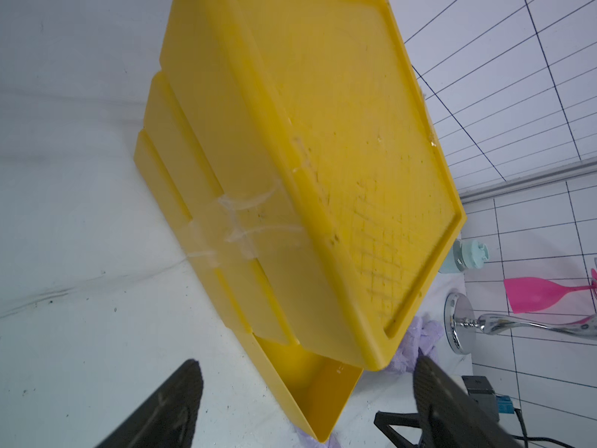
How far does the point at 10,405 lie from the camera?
0.644ft

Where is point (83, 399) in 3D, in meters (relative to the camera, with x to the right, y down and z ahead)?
(-0.187, 0.143, 0.221)

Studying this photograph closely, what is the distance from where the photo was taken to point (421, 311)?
57.5 centimetres

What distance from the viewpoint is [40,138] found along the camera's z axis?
0.764 ft

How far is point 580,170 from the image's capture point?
62.5 centimetres

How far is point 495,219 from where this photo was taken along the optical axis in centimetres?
76.1

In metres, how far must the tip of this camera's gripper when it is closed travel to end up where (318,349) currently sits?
0.077

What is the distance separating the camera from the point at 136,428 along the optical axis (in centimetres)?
6.3

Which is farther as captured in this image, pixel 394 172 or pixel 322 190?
pixel 394 172

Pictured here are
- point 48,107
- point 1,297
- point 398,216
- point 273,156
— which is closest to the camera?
point 273,156

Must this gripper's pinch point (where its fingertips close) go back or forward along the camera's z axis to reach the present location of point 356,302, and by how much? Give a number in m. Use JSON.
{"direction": "forward", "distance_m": 0.037}

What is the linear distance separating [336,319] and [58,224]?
0.854ft

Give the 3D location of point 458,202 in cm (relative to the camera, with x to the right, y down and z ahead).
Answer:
(15.4, -1.9, 24.2)

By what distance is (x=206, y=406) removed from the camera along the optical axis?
0.278m

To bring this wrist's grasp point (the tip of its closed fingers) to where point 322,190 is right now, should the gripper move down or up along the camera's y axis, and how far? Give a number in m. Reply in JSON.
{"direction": "up", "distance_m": 0.068}

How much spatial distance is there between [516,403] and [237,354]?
749 millimetres

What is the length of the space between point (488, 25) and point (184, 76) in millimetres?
481

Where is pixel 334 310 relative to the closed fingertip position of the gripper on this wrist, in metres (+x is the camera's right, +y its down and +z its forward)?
(0.019, -0.007, 0.040)

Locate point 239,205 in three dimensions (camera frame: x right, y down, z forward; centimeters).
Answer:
(-3.6, -1.0, 15.6)

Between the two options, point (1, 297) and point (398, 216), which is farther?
point (1, 297)

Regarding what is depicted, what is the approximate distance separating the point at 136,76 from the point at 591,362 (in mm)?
981

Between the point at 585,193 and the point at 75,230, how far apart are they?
3.312 feet

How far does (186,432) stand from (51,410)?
0.725 ft

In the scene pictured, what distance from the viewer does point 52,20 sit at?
0.832 ft

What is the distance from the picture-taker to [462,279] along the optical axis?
735 mm

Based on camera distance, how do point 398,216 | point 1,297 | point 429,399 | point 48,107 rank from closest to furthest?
point 429,399, point 398,216, point 1,297, point 48,107

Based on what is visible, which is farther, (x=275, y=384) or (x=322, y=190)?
(x=275, y=384)
